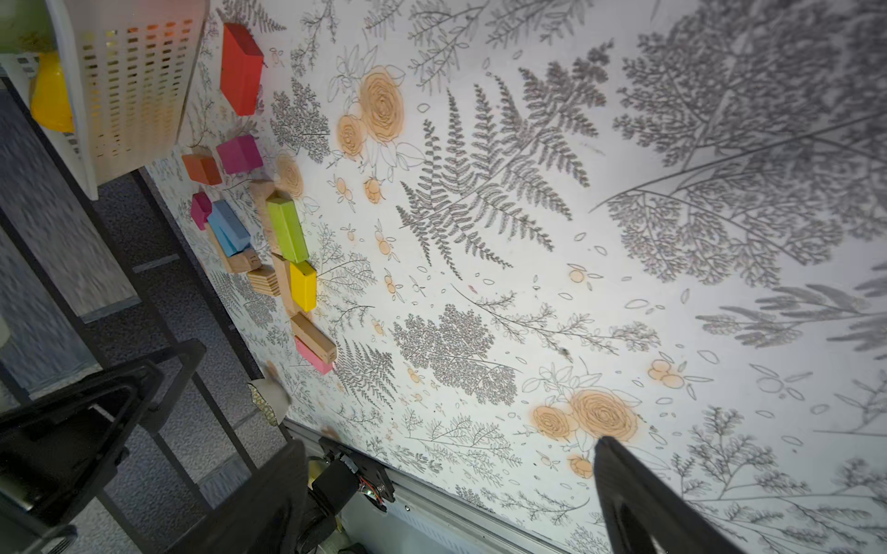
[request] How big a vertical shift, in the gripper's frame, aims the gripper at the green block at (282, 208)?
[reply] up: 8mm
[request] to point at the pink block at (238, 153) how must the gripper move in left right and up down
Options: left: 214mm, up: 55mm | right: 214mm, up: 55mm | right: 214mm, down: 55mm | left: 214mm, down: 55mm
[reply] left: 214mm, up: 55mm
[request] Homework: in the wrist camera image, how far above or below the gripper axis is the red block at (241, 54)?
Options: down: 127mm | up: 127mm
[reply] up: 127mm
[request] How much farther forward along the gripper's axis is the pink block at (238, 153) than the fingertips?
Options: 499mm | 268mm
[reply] 268mm
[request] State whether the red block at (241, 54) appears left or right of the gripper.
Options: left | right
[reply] left
